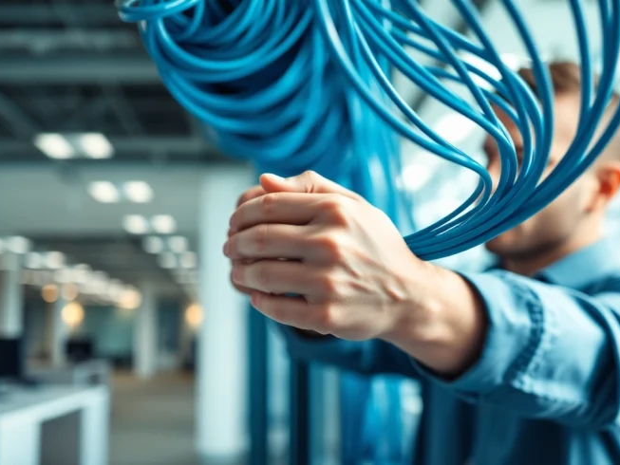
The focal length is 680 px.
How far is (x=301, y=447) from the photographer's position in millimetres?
1914

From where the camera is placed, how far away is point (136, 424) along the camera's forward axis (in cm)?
850

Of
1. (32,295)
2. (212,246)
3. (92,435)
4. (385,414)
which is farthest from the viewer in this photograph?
(32,295)

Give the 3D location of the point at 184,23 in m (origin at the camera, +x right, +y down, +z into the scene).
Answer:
(-0.10, -0.16, 0.53)

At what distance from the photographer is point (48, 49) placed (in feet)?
14.0

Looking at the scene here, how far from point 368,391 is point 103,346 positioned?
91.1 ft

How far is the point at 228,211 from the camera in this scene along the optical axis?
23.1 feet

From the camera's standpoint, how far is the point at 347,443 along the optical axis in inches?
65.4

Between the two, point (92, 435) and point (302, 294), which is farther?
point (92, 435)

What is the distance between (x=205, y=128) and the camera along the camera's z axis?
994 millimetres

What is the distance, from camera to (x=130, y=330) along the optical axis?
2905 cm

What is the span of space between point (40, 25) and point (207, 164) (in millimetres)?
2397

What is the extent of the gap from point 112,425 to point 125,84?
178 inches

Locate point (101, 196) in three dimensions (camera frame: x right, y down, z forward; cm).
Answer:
(-251, -43, 821)

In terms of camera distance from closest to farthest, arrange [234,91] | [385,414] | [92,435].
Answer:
[234,91] → [385,414] → [92,435]

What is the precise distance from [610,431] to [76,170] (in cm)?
661

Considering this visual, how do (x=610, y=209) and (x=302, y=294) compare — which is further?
(x=610, y=209)

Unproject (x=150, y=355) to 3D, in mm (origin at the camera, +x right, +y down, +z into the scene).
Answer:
(-4895, 3774, 20915)

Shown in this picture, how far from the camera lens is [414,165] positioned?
5746 mm

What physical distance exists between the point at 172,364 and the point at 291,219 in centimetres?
2829

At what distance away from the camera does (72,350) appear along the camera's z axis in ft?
31.8

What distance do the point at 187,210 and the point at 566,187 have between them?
8979mm

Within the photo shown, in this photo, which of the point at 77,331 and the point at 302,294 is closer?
the point at 302,294
